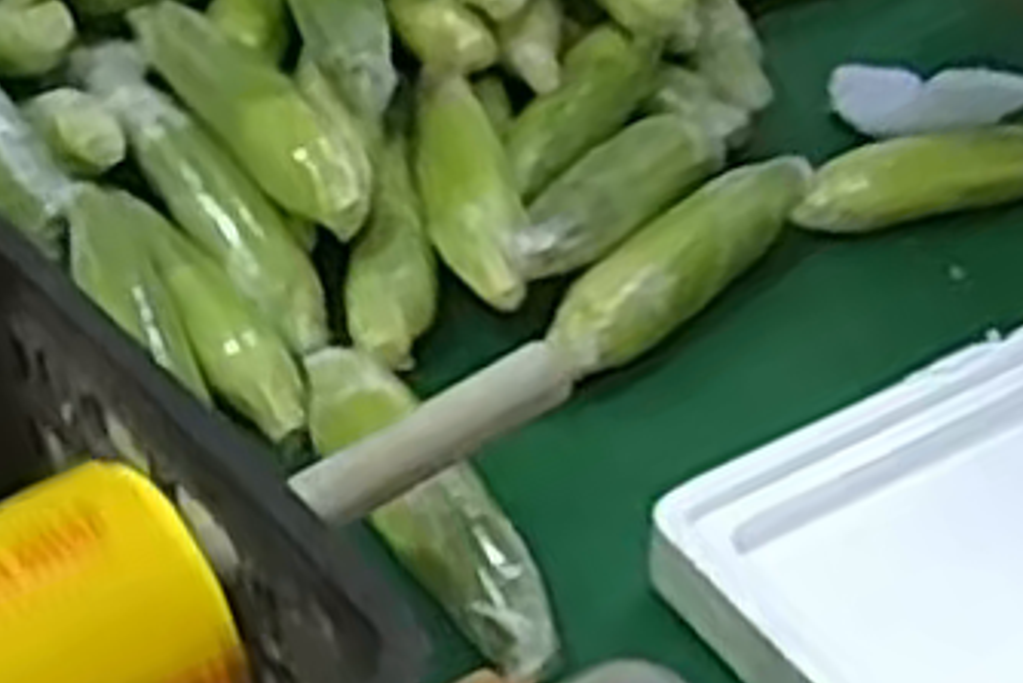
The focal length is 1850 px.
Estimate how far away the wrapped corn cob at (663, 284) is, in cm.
107.9
